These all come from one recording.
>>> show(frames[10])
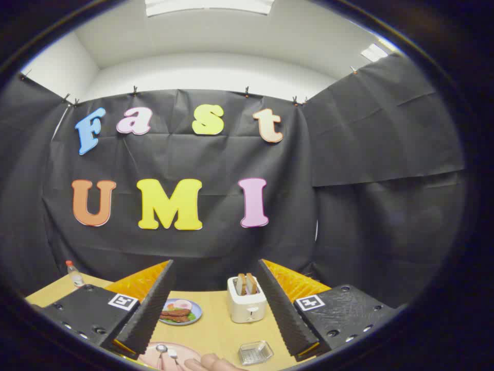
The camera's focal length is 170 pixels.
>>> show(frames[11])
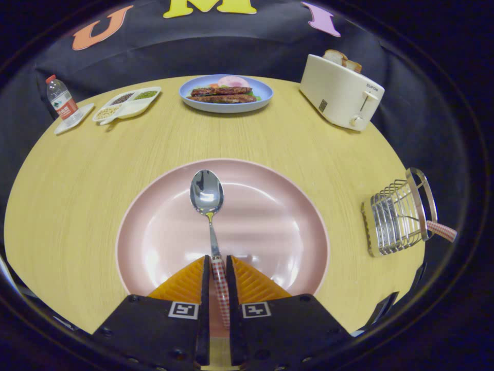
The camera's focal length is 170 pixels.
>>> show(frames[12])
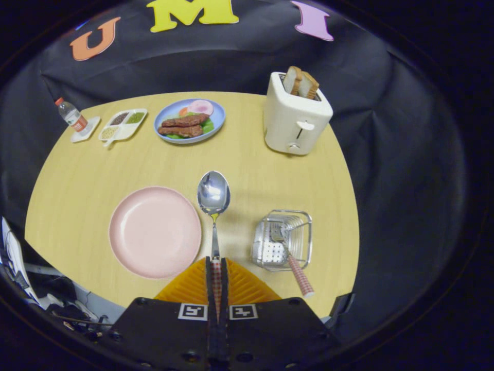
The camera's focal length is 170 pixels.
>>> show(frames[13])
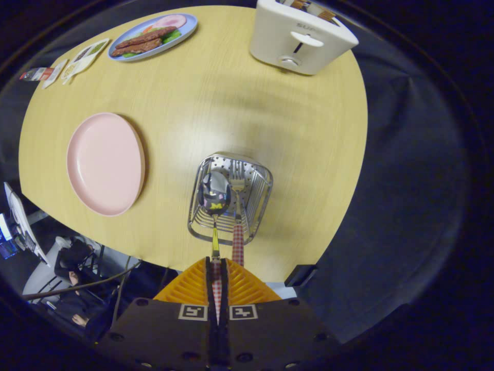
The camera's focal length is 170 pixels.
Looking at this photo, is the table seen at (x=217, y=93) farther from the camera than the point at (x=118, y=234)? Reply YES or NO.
NO

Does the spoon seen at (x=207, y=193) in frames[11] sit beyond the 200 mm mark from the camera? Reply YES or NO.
NO

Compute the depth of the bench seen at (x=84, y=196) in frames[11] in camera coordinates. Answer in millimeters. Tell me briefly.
Roughly 144 mm.

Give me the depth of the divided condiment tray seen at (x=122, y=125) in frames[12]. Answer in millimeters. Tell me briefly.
Approximately 383 mm.

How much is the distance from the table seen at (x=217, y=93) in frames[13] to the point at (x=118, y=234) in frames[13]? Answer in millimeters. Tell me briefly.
Around 375 mm.

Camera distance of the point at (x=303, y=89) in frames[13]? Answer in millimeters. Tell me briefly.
234 mm, roughly.

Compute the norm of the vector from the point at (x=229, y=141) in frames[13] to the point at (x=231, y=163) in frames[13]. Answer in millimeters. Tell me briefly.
The distance is about 41 mm.

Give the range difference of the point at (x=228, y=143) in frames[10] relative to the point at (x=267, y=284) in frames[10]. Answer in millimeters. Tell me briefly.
Depth difference is 814 mm.

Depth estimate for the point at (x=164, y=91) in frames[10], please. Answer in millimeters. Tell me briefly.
Its depth is about 856 mm.

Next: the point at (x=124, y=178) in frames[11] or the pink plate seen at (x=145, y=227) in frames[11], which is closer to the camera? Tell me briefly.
The pink plate seen at (x=145, y=227) in frames[11] is in front.

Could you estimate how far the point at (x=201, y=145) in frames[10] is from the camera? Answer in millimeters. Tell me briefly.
About 868 mm from the camera.

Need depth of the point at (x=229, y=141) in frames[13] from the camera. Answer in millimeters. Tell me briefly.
The point at (x=229, y=141) in frames[13] sits about 246 mm away.

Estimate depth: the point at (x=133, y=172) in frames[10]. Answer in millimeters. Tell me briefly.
About 727 mm.

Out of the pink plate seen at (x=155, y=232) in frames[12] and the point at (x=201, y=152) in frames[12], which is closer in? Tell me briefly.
Looks like the pink plate seen at (x=155, y=232) in frames[12].

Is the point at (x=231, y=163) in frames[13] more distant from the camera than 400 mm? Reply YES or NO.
NO

